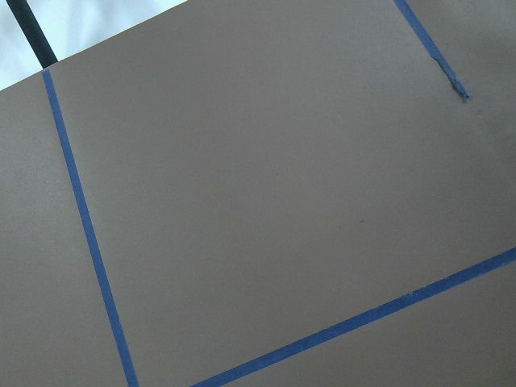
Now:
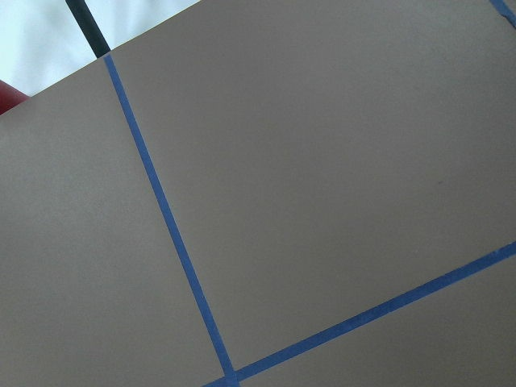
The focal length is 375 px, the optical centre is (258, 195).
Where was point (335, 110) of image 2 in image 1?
[267, 140]
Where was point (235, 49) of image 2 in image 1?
[174, 72]
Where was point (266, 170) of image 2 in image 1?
[194, 197]
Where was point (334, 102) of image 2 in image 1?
[266, 133]
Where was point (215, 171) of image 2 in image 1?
[143, 195]
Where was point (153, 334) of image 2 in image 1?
[65, 362]
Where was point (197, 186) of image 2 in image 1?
[124, 210]
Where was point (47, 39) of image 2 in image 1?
out of view
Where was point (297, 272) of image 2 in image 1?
[216, 305]
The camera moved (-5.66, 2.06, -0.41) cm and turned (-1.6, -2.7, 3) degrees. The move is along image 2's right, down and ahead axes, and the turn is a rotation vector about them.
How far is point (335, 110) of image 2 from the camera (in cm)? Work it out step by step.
Match in image 1: (267, 140)
Lens distortion: small
Without the rotation = (267, 140) rotated by (1.6, 2.7, -3) degrees = (282, 128)
Disparity in x = 282 - 335 = -53 px
Pixels from centre = 282 - 258 = 24 px
Depth = (focal length * move right - pixels from centre * move ahead) / disparity = (375 * (-5.66) - 24 * (-0.41)) / (-53) = (-2122.5 - (-9.84)) / (-53) = -2112.66 / (-53) = 39.9 cm
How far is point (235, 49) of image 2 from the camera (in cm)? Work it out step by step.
Match in image 1: (174, 72)
Lens distortion: small
Without the rotation = (174, 72) rotated by (1.6, 2.7, -3) degrees = (185, 66)
Disparity in x = 185 - 235 = -50 px
Pixels from centre = 185 - 258 = -73 px
Depth = (focal length * move right - pixels from centre * move ahead) / disparity = (375 * (-5.66) - (-73) * (-0.41)) / (-50) = (-2122.5 - 29.93) / (-50) = -2152.43 / (-50) = 43.0 cm
